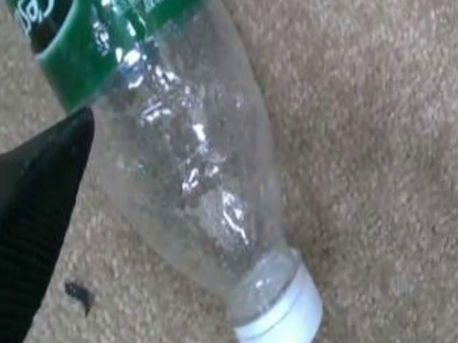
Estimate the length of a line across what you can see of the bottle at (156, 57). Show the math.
Actual size ≈ 6.1 cm
Edge pixels: (62, 104), (231, 20)
Size in pixels = √((231 - 62)² + (104 - 20)²) = 189 px
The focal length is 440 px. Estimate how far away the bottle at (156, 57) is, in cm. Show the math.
Distance from the camera = focal length × actual size / size in pixels = 440 × 6.1 / 189 = 14.2 cm
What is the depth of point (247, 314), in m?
0.152
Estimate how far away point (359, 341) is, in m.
0.181
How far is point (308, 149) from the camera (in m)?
0.178
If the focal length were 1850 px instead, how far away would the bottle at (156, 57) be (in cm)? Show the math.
Distance from the camera = focal length × actual size / size in pixels = 1850 × 6.1 / 189 = 59.7 cm
